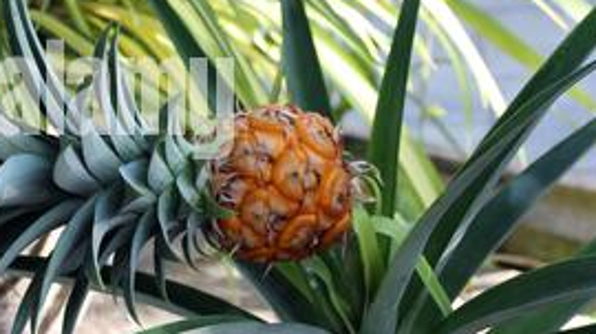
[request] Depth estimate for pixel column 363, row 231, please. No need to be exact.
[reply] around 1179 mm
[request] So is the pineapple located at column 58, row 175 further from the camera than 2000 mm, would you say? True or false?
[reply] false
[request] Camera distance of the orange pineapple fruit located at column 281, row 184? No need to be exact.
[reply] around 1085 mm
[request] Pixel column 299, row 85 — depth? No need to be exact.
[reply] around 1247 mm
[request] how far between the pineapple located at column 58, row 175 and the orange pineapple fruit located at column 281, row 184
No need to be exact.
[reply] around 123 mm
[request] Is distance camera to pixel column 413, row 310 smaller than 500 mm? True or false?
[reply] false
